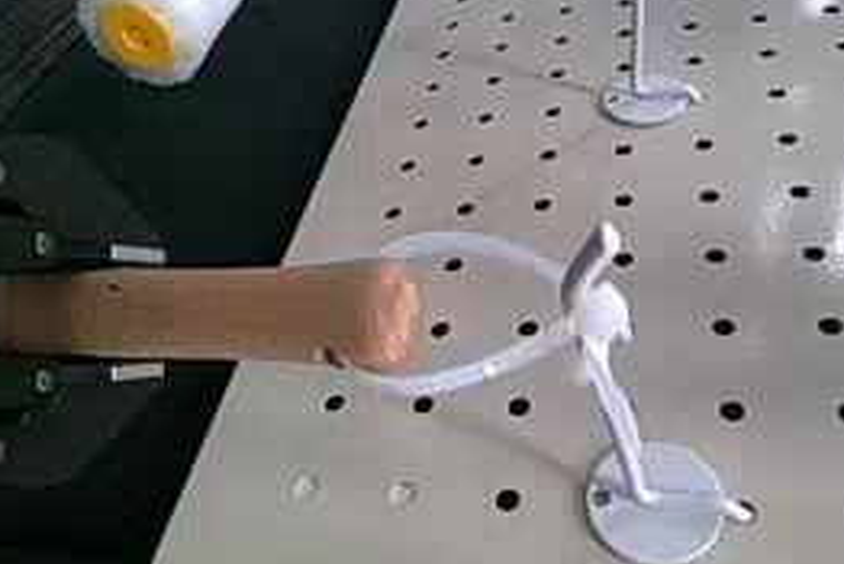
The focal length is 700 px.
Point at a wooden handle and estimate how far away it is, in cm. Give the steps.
Position in the image: (326, 314)
Endpoints: (201, 272), (201, 359)
Size in the image = 359 − 272 = 87 px
Actual size ≈ 1.4 cm
Distance from the camera = focal length × actual size ÷ size in the image = 700 × 1.4 ÷ 87 = 11.3 cm
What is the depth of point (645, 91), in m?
0.278
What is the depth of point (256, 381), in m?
0.229
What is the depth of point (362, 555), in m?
0.182
